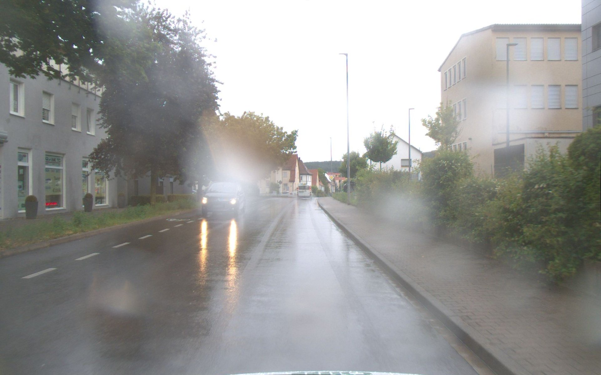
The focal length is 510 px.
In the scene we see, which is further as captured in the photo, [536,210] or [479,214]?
[479,214]

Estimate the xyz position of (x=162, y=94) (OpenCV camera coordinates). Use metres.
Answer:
(-6.81, -4.08, 24.11)

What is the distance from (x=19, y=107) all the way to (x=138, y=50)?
621 inches

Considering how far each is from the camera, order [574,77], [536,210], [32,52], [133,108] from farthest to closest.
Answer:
[574,77]
[133,108]
[32,52]
[536,210]

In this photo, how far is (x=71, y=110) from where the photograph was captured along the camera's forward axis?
93.1 ft

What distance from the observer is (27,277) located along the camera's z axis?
7.97 meters

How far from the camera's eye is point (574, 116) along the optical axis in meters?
36.3

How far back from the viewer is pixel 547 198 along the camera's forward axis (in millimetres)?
7365

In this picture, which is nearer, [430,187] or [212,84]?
[430,187]

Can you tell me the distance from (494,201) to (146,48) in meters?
7.71

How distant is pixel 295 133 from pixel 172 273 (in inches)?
2491

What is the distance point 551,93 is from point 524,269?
32.9 meters

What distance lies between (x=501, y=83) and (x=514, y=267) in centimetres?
3088

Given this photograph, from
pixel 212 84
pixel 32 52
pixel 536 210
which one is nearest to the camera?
pixel 536 210

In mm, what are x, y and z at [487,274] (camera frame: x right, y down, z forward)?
(2878, 1361, 7999)

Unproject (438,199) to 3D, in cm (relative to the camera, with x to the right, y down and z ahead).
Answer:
(342, 38, 1298)

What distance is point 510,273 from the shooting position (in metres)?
7.87

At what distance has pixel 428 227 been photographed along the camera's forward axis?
47.2 ft

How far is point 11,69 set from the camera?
11.1 meters

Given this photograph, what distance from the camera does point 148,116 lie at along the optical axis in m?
23.3

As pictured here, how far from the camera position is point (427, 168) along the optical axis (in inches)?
521

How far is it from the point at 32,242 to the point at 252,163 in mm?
54570
